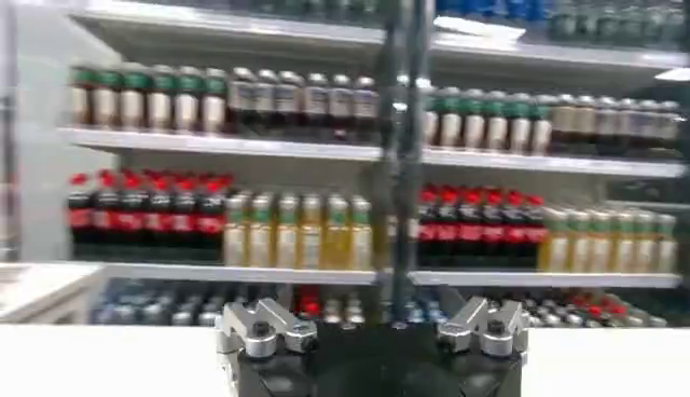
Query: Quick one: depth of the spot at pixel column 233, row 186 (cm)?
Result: Along the camera's viewing axis, the spot at pixel column 233, row 186 is 126.0 cm out.
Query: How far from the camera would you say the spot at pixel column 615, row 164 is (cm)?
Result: Along the camera's viewing axis, the spot at pixel column 615, row 164 is 110.6 cm out.
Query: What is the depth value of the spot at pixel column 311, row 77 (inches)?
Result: The spot at pixel column 311, row 77 lies at roughly 41.7 in from the camera.
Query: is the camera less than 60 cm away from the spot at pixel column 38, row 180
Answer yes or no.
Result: no
